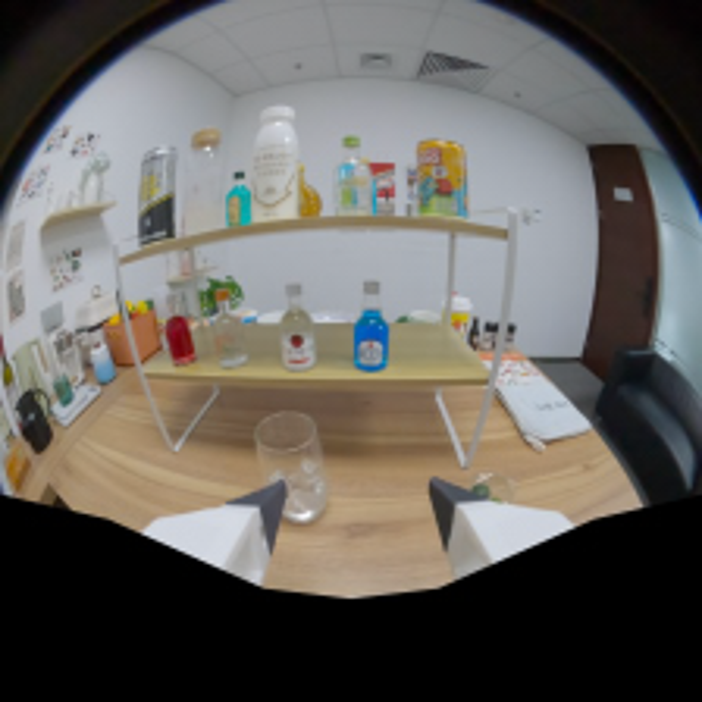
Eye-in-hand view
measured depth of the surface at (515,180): 1622 mm
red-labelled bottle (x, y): (296,330)
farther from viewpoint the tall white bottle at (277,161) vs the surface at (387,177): the surface at (387,177)
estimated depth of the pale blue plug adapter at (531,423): not found
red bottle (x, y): (180,336)
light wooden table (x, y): (377,540)
